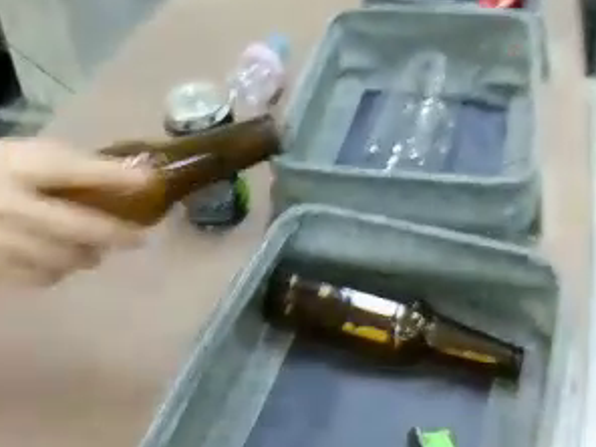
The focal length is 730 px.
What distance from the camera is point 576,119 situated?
786 millimetres

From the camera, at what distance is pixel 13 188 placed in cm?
38.7

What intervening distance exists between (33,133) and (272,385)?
2.097 meters

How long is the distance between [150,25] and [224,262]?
0.499m

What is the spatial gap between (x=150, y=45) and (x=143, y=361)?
53.1 centimetres

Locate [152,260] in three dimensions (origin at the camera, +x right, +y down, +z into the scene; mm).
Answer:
(-128, 32, 633)

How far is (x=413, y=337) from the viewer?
51.2cm

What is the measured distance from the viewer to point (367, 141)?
0.741m

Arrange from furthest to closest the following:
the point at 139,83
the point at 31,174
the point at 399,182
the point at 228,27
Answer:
the point at 228,27
the point at 139,83
the point at 399,182
the point at 31,174

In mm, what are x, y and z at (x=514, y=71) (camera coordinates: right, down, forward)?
(237, -164, 761)

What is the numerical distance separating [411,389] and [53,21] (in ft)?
6.456

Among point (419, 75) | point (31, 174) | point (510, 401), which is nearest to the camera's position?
point (31, 174)

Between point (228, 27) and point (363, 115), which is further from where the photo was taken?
point (228, 27)

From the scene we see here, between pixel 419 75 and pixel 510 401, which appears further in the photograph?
pixel 419 75

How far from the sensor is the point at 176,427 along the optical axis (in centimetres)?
42.8

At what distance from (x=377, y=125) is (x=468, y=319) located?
27.4 cm

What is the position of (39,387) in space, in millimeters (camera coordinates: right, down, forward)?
(-197, 126, 527)

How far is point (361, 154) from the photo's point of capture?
727 mm

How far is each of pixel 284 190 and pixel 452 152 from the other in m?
0.216

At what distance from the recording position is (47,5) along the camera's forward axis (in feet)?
6.925

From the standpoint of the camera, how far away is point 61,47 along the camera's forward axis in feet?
7.195

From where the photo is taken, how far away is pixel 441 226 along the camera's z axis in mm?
569
